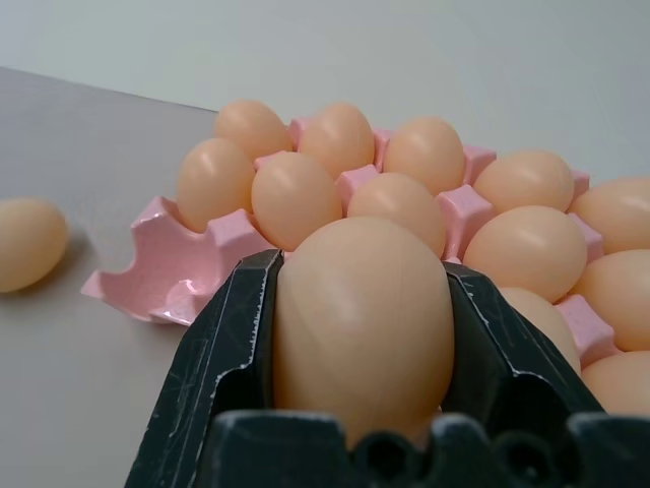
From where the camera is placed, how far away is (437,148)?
0.641ft

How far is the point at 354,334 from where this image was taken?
0.067m

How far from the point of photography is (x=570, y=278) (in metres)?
0.149

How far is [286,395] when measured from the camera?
6.9cm

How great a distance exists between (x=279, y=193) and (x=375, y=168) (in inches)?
2.20

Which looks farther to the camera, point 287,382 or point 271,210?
point 271,210

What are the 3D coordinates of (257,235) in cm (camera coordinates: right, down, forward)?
(-2.6, -0.3, 17.0)

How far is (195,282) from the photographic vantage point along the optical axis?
0.178 metres

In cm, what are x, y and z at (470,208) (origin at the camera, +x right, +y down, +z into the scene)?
(6.6, -1.5, 17.2)

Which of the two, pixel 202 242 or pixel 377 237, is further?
pixel 202 242

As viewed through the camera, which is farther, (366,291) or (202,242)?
(202,242)

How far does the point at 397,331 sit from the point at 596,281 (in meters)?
0.120

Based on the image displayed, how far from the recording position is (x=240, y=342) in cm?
6.0

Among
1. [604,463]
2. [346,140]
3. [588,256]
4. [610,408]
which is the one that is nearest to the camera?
[604,463]

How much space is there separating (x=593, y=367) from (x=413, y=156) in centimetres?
11.4

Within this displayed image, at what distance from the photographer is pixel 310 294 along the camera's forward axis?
7.2 cm

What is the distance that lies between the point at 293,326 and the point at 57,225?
166 mm

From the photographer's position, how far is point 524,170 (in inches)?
7.06

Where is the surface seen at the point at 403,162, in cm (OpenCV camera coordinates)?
(4.1, -3.9, 19.3)

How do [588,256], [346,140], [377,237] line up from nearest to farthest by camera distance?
[377,237] < [588,256] < [346,140]

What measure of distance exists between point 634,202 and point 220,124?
8.03 inches

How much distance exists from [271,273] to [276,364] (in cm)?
1.8

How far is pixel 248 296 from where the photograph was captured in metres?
0.069
